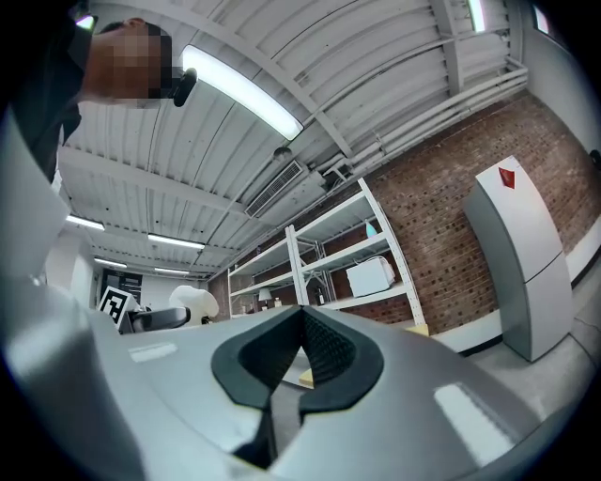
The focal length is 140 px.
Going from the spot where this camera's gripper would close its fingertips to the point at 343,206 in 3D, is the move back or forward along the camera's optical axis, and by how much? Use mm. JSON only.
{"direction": "forward", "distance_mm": 1154}

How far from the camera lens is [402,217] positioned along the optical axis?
144.8cm

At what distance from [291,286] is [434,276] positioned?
199.0 cm

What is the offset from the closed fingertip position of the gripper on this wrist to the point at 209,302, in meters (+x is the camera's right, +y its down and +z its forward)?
(-0.166, 0.069, 0.107)

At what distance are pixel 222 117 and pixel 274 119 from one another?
0.654m

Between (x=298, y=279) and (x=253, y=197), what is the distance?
1.633m

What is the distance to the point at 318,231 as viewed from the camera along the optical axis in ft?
5.365

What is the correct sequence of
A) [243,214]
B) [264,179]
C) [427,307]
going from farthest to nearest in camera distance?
[243,214]
[264,179]
[427,307]

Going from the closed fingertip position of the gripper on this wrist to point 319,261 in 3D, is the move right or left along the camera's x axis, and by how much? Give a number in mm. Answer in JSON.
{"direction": "right", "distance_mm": 143}

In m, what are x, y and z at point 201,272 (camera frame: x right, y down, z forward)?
(-4.034, 1.483, 4.670)

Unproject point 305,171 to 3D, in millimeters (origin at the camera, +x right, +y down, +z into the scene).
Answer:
(5, -832, 1762)

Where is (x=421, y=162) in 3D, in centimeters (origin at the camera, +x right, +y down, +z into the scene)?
(144.8, -91.0, 135.6)

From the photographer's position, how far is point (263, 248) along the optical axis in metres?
3.092

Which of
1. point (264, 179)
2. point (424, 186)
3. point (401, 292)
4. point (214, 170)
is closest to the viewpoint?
point (401, 292)

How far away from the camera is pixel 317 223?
1442 mm

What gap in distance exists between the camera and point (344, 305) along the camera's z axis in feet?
3.470

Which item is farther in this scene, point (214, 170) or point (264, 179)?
point (264, 179)

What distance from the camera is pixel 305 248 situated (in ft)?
6.847

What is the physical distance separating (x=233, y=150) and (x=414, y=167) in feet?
7.392

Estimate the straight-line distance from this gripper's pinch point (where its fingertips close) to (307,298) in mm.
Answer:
1371

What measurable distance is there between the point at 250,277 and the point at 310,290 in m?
1.770

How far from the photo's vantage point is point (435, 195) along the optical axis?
1222 millimetres

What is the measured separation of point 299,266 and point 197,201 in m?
1.745

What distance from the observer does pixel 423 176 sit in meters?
1.324

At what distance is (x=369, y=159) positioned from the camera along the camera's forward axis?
5.094 ft

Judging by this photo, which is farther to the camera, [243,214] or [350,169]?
[243,214]

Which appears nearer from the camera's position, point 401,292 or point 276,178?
point 401,292
